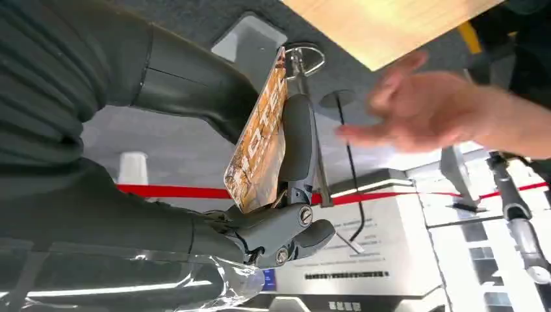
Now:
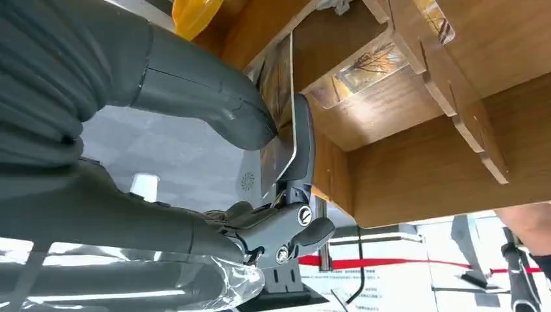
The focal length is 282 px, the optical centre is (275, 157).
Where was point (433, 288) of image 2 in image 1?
[427, 226]
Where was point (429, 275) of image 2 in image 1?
[422, 213]
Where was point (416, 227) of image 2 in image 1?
[405, 172]
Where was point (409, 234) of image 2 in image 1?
[400, 180]
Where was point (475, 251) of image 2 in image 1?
[464, 182]
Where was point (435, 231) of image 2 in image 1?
[424, 175]
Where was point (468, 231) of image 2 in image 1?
[456, 164]
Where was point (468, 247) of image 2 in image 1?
[457, 179]
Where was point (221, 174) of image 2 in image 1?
[209, 141]
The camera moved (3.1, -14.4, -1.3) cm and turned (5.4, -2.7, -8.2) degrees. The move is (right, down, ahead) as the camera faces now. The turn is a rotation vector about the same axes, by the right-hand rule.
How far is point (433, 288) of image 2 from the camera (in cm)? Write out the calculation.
Same point in image 1: (427, 226)
Lens distortion: small
Corrected for the turn = (427, 226) rotated by (-5.4, 2.7, 8.2) degrees = (436, 281)
Shift in y = 281 - 288 = -7 px, too small to triangulate
Depth ≈ 519.4 cm
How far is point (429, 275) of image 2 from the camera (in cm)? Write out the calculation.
Same point in image 1: (422, 213)
Lens distortion: small
Corrected for the turn = (422, 213) rotated by (-5.4, 2.7, 8.2) degrees = (432, 266)
Shift in y = 266 - 275 = -9 px, too small to triangulate
Depth ≈ 524.9 cm
